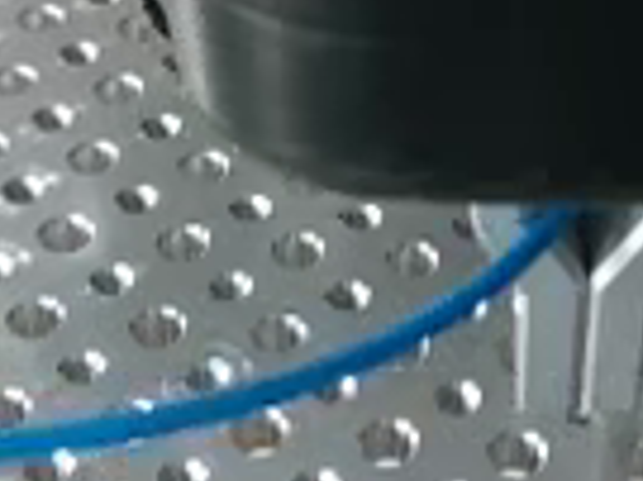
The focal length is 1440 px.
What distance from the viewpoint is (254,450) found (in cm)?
22.6

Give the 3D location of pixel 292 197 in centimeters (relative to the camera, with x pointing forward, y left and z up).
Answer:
(26.2, 0.5, 0.8)

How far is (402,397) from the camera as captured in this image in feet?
0.747

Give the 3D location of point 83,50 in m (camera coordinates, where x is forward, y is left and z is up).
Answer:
(0.296, 0.047, 0.038)

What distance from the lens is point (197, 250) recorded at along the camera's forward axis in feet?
0.842

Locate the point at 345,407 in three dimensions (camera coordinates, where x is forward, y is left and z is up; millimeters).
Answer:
(227, -4, -26)

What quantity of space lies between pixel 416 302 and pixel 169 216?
4.8 cm

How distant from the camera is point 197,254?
0.840ft

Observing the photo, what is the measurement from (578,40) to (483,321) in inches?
6.28

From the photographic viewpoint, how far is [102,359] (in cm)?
23.7

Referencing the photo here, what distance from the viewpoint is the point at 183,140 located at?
27.4cm

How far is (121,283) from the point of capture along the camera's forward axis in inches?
9.91

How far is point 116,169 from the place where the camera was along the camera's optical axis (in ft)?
0.880

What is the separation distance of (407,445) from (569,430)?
2.5cm

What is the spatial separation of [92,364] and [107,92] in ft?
0.229

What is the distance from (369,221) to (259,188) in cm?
2.1

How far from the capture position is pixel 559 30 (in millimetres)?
82
